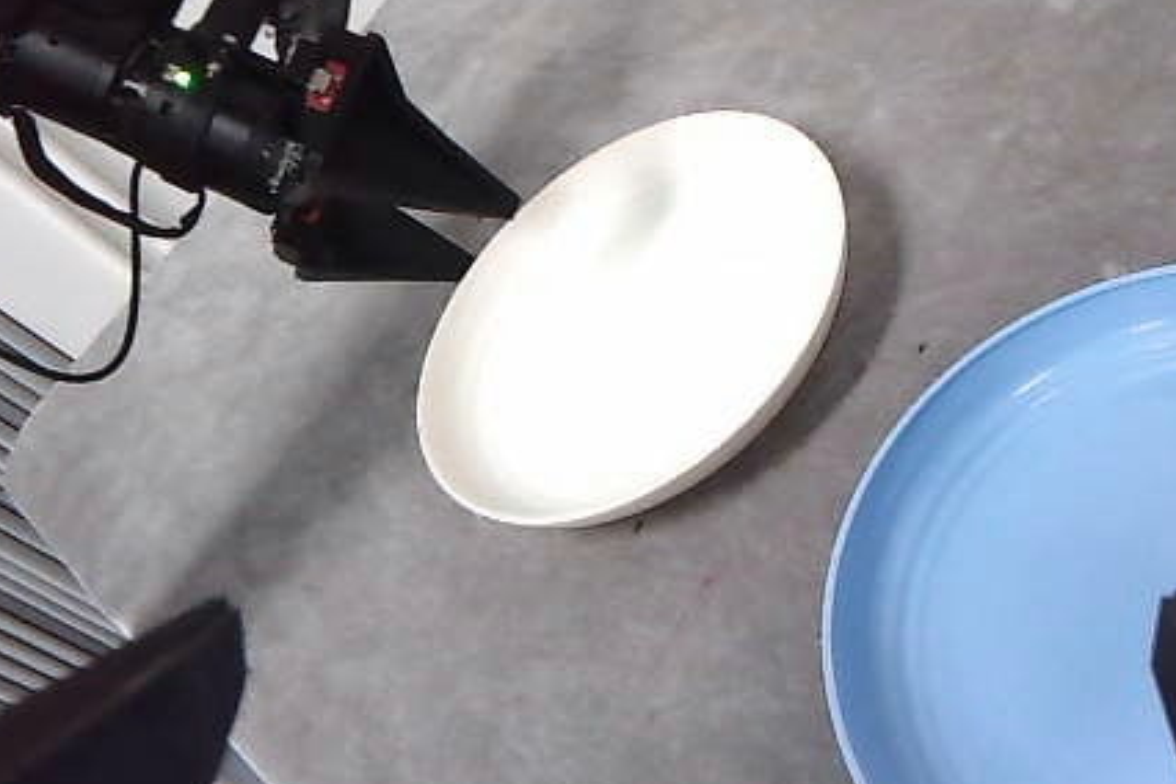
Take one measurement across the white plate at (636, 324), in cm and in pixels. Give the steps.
Physical size: about 19.3 cm
Opposite edges: (458, 502), (813, 147)
Size in pixels = sqrt((813 - 458)^2 + (502 - 147)^2) = 502 px
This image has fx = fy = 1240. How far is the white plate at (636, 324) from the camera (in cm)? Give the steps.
Depth = focal length * physical size / size in pixels = 1240 * 19.3 / 502 = 47.7 cm
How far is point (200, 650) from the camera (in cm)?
11.4
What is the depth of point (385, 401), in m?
0.584
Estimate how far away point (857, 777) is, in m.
0.332
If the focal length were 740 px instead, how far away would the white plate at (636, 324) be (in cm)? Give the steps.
Depth = focal length * physical size / size in pixels = 740 * 19.3 / 502 = 28.5 cm
